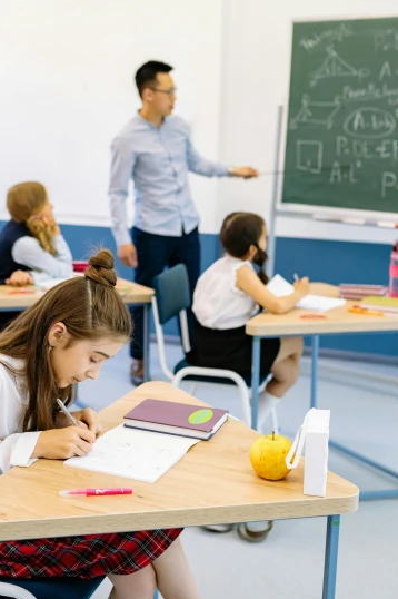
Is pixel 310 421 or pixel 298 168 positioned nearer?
pixel 310 421

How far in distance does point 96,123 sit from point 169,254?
1.29 metres

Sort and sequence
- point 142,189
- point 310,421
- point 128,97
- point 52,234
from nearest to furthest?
point 310,421, point 52,234, point 142,189, point 128,97

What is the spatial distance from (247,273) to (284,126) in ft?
6.34

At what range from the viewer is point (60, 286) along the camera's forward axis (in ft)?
5.87

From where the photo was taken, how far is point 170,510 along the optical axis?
1.46m

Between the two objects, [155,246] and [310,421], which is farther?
[155,246]

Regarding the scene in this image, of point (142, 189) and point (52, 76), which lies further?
point (52, 76)

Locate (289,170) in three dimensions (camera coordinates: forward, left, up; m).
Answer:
(4.61, -0.50, 0.71)

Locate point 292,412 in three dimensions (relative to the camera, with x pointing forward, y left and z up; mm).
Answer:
(3985, -446, -537)

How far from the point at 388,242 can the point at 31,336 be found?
3.28m

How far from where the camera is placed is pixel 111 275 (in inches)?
71.7

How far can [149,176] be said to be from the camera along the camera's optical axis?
4.25m

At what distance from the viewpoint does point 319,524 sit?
9.48ft

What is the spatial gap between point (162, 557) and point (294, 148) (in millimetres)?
3189

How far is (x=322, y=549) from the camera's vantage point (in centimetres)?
270

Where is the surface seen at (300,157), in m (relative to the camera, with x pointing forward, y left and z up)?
(4.57, -0.56, 0.78)

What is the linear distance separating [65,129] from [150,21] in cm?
87

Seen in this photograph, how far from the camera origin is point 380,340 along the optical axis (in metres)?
4.89

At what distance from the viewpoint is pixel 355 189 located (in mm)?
4464

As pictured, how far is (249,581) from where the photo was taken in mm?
2509

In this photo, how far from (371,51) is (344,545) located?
2600 mm

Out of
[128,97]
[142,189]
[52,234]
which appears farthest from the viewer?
[128,97]
